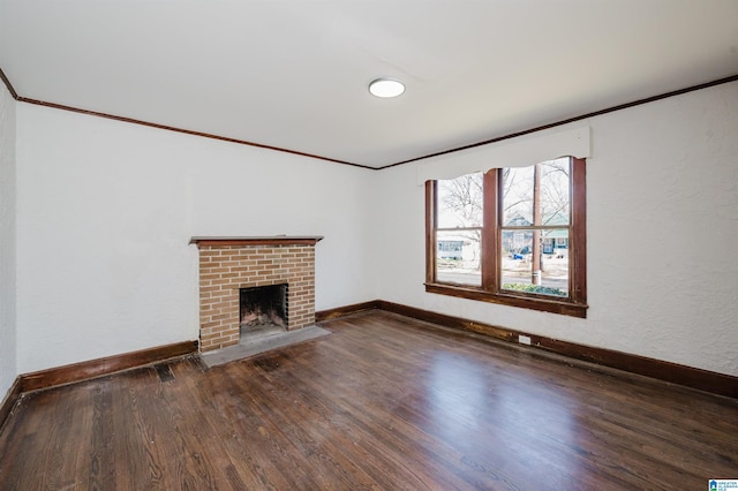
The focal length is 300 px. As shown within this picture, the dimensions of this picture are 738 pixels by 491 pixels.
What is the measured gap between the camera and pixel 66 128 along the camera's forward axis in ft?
8.78

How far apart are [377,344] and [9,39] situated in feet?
12.3

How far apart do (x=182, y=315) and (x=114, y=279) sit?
0.71 m

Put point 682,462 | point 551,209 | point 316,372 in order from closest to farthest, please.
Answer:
1. point 682,462
2. point 316,372
3. point 551,209

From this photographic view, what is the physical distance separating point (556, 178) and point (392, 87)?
86.1 inches

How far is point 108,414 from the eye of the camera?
2184mm

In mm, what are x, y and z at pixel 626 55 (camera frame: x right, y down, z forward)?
(1735, -1277, 2008)

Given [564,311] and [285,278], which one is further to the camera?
[285,278]

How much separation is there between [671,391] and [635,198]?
1653 mm

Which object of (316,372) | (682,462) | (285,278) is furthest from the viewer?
(285,278)

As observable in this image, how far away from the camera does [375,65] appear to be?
2078 millimetres

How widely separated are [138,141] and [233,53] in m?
1.81

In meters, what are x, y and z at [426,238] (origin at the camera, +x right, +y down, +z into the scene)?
(0.87, -0.11, 4.53)

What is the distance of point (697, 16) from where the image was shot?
165cm

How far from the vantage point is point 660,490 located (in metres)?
1.49

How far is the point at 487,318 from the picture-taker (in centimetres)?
382

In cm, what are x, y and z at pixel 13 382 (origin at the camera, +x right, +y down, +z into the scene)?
(-278, 107, 233)

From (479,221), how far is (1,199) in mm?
4545

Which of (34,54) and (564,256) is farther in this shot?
(564,256)

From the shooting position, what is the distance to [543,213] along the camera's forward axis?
3.41 metres

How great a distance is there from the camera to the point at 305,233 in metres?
4.39

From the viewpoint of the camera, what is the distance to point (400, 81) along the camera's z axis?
7.50ft

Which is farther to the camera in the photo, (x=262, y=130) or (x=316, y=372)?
(x=262, y=130)
